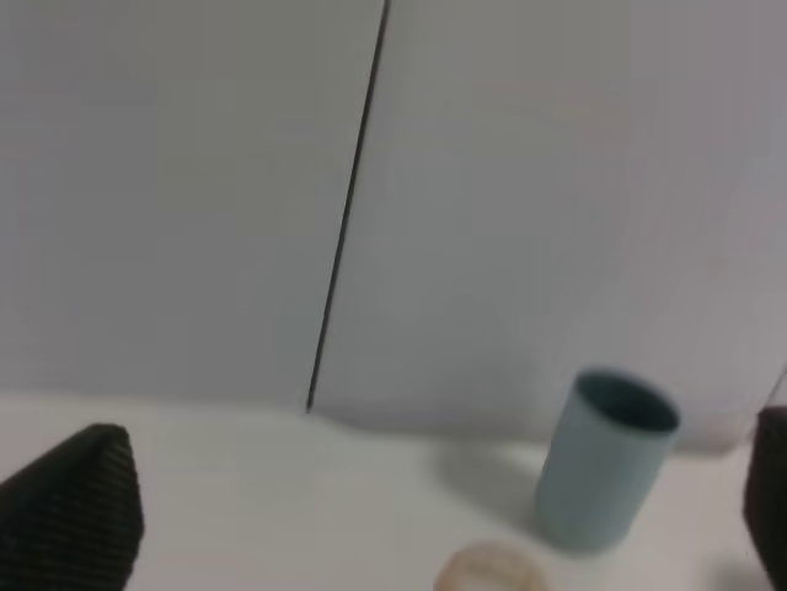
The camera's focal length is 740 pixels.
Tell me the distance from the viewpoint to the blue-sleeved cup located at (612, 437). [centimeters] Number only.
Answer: 45.5
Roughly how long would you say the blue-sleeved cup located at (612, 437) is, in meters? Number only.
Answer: 0.119
